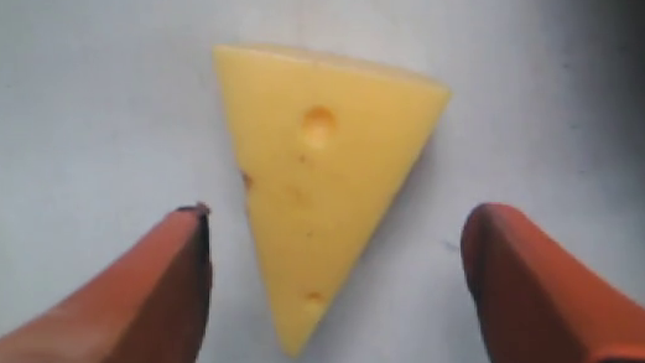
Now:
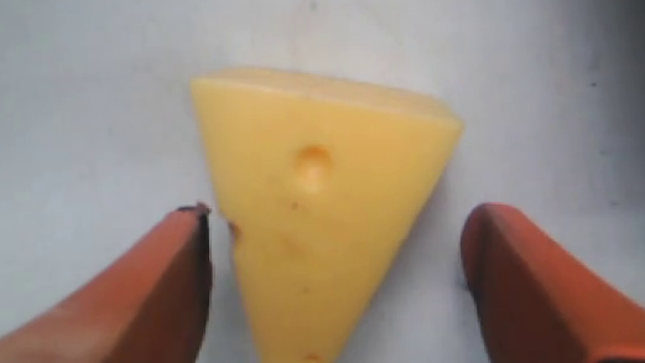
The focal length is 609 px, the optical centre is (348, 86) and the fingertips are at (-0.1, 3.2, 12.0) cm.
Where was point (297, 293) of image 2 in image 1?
[302, 237]
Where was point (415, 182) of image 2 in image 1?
[409, 137]
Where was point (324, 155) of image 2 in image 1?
[330, 116]
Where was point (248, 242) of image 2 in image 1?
[260, 191]
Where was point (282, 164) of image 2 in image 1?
[292, 122]
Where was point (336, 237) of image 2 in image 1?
[339, 184]
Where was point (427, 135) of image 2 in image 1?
[420, 100]
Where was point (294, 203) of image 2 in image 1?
[301, 157]
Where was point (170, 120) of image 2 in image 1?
[187, 95]
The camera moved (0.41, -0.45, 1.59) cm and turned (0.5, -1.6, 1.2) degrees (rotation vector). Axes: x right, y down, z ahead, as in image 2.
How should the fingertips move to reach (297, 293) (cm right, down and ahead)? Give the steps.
Same point in image 1: (302, 237)
Lens distortion: small
With the camera's turn undone = (302, 237) rotated by (-0.5, 1.6, -1.2) degrees = (322, 243)
Disparity in y = 243 - 293 = -50 px
Pixels from centre = 243 - 86 = 157 px
Depth = (focal length * move down - pixels from centre * move ahead) / disparity = (609 * (-0.45) - 157 * 1.59) / (-50) = (-274.05 - 249.63) / (-50) = -523.68 / (-50) = 10.5 cm
Right of the camera = (x - centre x) * depth / focal length = (297 - 348) * 10.5 / 609 = -0.9 cm
Down from the camera = (y - centre y) * depth / focal length = (293 - 86) * 10.5 / 609 = 3.6 cm
Offset = (right, down, depth) - fingertips = (-0.9, 3.6, 10.5) - (-0.1, 3.2, 12.0) = (-0.8, 0.4, -1.5) cm
Between the fingers? yes
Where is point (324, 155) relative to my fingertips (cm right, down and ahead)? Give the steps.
Same point in image 1: (330, 116)
Lens distortion: small
With the camera's turn undone = (330, 116) rotated by (-0.5, 1.6, -1.2) degrees = (348, 122)
Disparity in y = 122 - 155 = -33 px
Pixels from centre = 122 - 86 = 36 px
Depth = (focal length * move down - pixels from centre * move ahead) / disparity = (609 * (-0.45) - 36 * 1.59) / (-33) = (-274.05 - 57.24) / (-33) = -331.29 / (-33) = 10.0 cm
Right of the camera = (x - centre x) * depth / focal length = (324 - 348) * 10.0 / 609 = -0.4 cm
Down from the camera = (y - centre y) * depth / focal length = (155 - 86) * 10.0 / 609 = 1.1 cm
Offset = (right, down, depth) - fingertips = (-0.4, 1.1, 10.0) - (-0.1, 3.2, 12.0) = (-0.3, -2.1, -2.0) cm
Between the fingers? no
